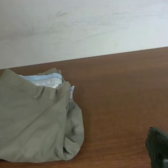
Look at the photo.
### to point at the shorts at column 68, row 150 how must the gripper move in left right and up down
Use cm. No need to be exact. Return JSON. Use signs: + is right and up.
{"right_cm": 0, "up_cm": -14}

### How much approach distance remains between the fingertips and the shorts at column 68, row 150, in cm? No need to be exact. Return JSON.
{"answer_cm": 11}

